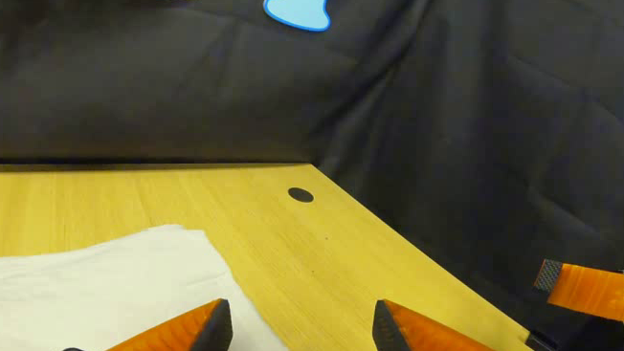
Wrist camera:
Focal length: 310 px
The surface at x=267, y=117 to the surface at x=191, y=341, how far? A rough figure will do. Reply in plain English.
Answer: The Euclidean distance from the surface at x=267, y=117 to the surface at x=191, y=341 measures 18 inches.
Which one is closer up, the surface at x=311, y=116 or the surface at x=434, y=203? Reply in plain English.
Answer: Checking the surface at x=311, y=116 against the surface at x=434, y=203, the one with less depth is the surface at x=311, y=116.
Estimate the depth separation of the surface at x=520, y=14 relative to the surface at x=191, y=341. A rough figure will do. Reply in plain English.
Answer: Measured from the camera, the surface at x=520, y=14 sits behind the surface at x=191, y=341 by 17 inches.
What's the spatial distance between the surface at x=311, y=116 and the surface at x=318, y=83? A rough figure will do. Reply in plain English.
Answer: The 3D distance between the surface at x=311, y=116 and the surface at x=318, y=83 comes to 3 inches.
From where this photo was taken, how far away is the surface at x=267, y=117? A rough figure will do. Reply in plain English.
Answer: The camera sees the surface at x=267, y=117 at a depth of 21 inches.
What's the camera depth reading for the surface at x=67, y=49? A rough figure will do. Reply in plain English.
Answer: From the lens, the surface at x=67, y=49 is about 11 inches away.
